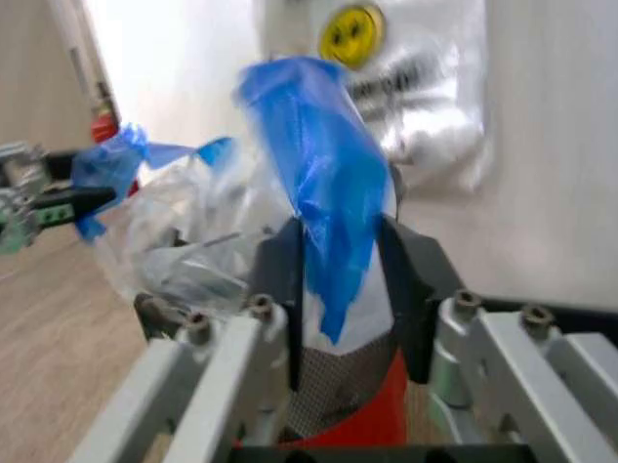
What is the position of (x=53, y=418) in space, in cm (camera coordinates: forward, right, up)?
(59.6, -49.0, -26.9)

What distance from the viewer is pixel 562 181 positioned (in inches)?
14.91

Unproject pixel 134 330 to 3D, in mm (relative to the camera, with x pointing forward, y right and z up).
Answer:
(805, -448, -191)

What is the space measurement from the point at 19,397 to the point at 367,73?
0.881 meters

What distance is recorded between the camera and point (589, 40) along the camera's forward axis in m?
0.333

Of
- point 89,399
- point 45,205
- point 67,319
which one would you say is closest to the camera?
point 45,205

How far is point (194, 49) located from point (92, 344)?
612 mm

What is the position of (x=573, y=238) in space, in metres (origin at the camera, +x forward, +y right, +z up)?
(0.390, 0.328, -0.007)

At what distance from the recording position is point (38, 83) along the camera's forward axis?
182.5cm

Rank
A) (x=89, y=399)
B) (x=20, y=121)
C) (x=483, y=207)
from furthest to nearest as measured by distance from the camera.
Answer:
1. (x=20, y=121)
2. (x=89, y=399)
3. (x=483, y=207)

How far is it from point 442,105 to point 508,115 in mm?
91

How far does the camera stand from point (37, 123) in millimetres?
1819

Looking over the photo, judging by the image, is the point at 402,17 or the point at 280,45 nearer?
the point at 402,17

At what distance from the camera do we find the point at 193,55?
662 mm

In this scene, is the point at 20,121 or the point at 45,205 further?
the point at 20,121

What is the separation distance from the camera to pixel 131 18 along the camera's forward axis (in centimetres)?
74.1

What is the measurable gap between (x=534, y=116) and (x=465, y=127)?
92 millimetres

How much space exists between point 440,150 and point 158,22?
642mm

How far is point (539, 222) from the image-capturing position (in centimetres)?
40.5

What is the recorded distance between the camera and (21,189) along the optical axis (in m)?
0.278

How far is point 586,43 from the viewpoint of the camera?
13.19 inches

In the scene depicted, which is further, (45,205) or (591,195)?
(591,195)

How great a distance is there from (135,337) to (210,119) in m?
0.447
